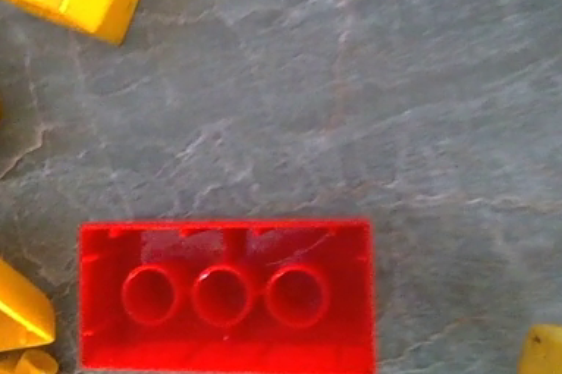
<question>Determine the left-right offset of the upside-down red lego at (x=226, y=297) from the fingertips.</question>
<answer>My estimate is 0.6 centimeters to the left.</answer>
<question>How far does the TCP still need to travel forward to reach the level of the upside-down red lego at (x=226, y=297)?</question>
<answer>Around 2.9 centimeters forward.</answer>
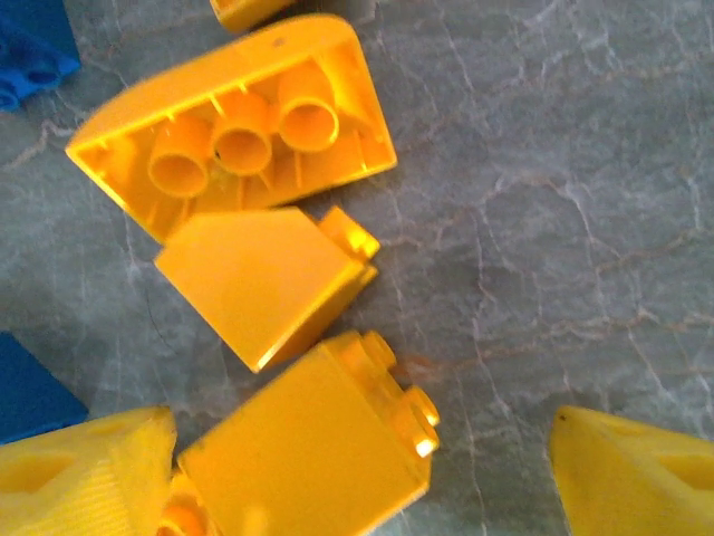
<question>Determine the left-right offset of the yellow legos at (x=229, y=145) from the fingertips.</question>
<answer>My estimate is 2.9 centimeters to the left.</answer>
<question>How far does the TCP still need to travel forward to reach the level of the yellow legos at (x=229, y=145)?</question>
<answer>Around 2.9 centimeters forward.</answer>
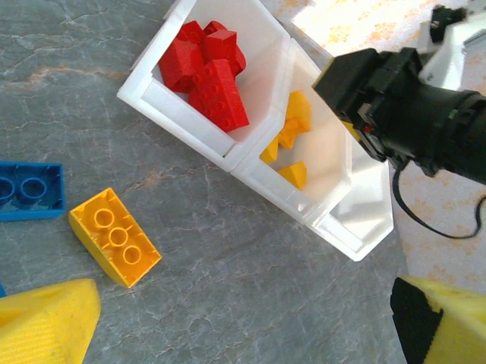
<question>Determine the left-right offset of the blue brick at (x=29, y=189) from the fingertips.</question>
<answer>My estimate is 13.1 centimeters to the left.</answer>
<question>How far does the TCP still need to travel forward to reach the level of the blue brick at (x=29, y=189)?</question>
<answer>Around 9.0 centimeters forward.</answer>
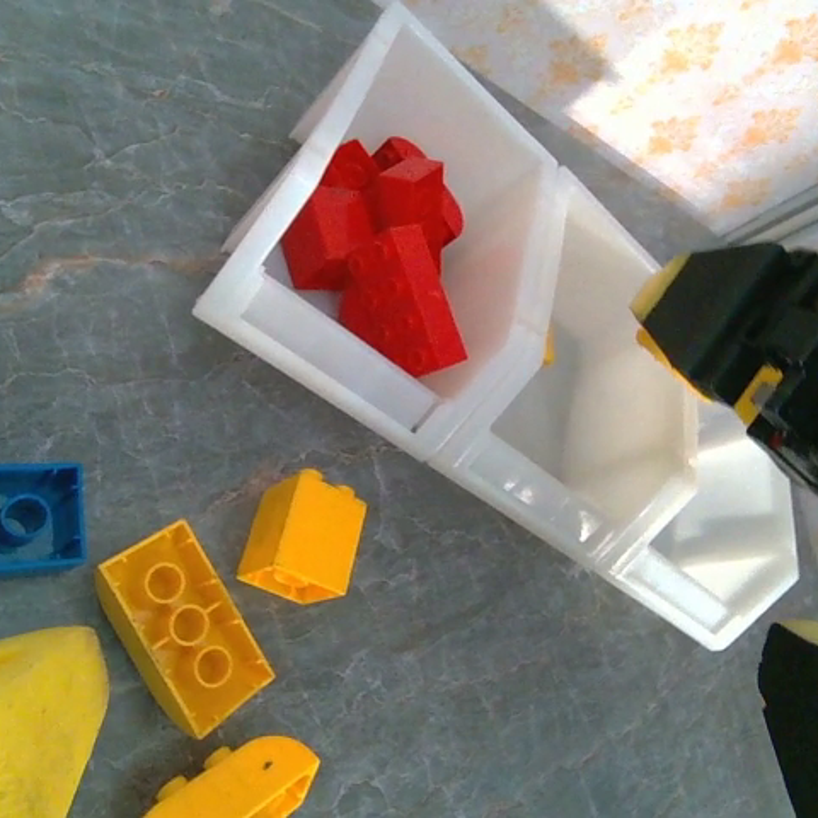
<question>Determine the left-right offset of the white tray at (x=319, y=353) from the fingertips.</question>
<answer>My estimate is 4.5 centimeters to the left.</answer>
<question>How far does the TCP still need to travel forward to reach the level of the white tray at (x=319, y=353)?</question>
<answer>Around 18.5 centimeters forward.</answer>
